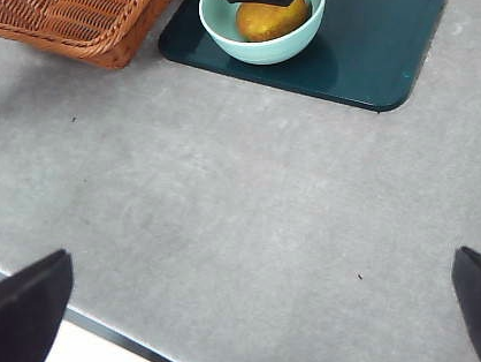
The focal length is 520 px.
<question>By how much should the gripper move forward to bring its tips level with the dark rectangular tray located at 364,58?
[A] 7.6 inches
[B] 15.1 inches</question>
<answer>B</answer>
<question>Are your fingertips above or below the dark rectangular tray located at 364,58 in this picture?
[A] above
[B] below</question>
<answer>B</answer>
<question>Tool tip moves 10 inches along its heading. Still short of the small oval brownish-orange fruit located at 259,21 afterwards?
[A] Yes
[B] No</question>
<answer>A</answer>
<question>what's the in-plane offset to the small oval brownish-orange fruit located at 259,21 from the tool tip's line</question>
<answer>left: 0.1 inches, up: 0.0 inches</answer>
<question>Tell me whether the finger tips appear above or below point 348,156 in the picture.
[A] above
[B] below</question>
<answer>B</answer>
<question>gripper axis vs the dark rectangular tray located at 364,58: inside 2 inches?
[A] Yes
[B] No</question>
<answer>B</answer>
